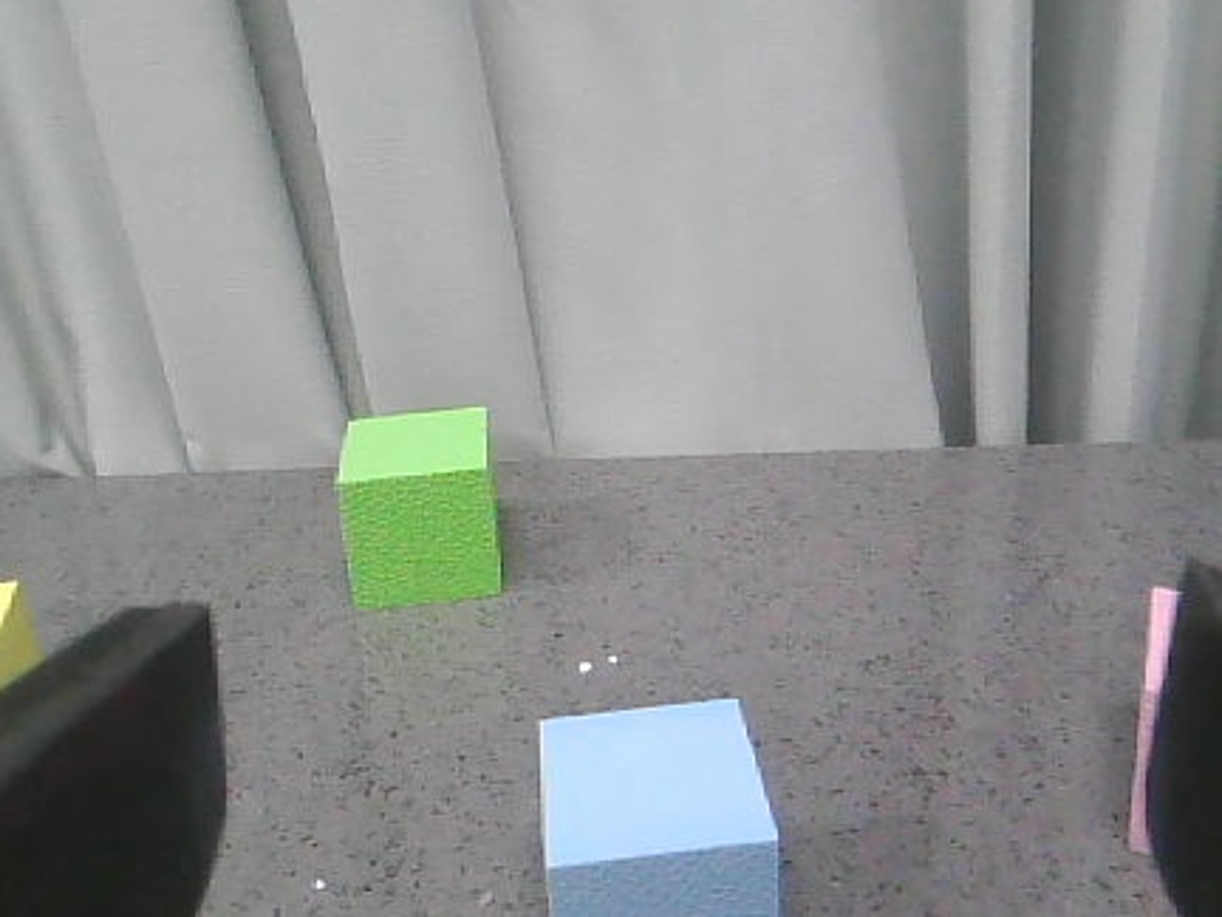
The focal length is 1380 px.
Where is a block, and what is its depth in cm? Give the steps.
Pixel: (657, 822)
Endpoints: (546, 880), (775, 858)
Apparent size = √((775 − 546)² + (880 − 858)²) = 230 px
Actual size ≈ 5.8 cm
Distance = focal length × actual size / apparent size = 1380 × 5.8 / 230 = 34.8 cm
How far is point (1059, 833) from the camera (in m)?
0.437
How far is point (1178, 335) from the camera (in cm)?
70.7
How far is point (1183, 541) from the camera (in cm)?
59.8
